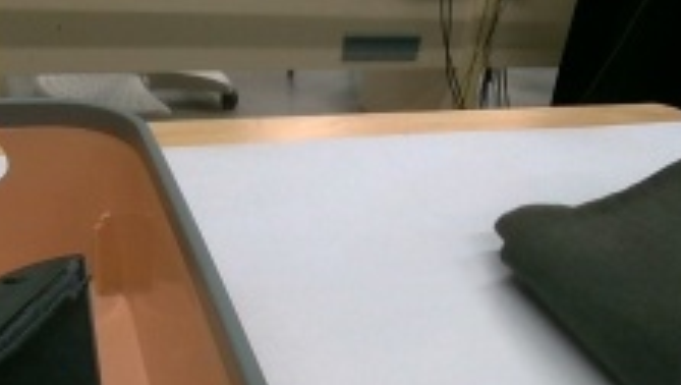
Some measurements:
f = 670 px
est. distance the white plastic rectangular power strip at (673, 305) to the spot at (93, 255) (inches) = not visible
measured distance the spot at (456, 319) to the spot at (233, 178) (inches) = 7.0
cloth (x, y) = (679, 242)
